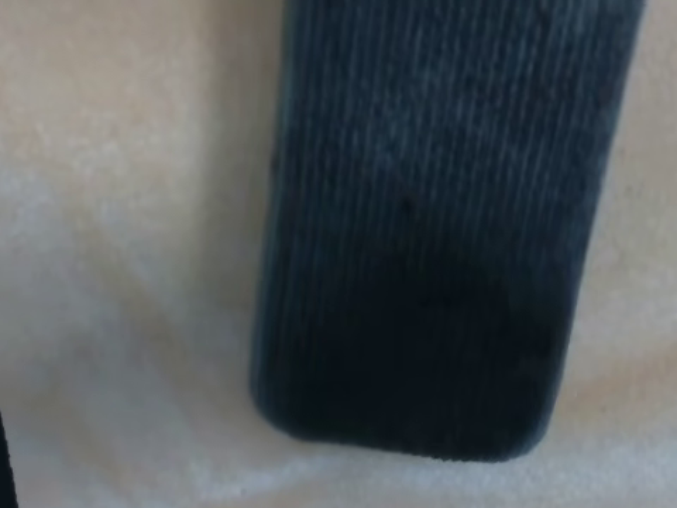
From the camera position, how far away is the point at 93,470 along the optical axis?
187 millimetres

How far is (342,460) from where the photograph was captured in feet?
0.600

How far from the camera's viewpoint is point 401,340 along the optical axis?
0.147 metres

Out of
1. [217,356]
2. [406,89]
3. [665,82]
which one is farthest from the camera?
[217,356]

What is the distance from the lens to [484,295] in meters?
0.144

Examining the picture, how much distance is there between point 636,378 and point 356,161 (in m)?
0.079

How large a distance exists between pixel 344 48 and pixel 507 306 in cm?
5.0

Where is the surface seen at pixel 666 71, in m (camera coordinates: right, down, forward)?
(0.059, -0.033, 0.157)

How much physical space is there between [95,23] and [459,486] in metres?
0.118

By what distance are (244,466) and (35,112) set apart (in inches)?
3.31

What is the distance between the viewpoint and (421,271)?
14.3 cm

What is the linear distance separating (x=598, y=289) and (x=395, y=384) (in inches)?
1.89

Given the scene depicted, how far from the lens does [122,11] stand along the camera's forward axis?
0.159m

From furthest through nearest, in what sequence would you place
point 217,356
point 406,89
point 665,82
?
point 217,356 → point 665,82 → point 406,89

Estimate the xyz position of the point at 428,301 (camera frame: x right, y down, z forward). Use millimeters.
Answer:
(15, 8, 144)

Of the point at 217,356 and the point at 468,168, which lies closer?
the point at 468,168

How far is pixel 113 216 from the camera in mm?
170

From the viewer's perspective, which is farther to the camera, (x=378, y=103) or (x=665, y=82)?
(x=665, y=82)

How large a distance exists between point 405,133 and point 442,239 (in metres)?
0.019

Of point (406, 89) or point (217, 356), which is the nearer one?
point (406, 89)

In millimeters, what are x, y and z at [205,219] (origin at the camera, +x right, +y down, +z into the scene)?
(-26, -7, 169)

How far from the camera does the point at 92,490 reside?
0.188 m

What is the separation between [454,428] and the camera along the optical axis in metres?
0.152
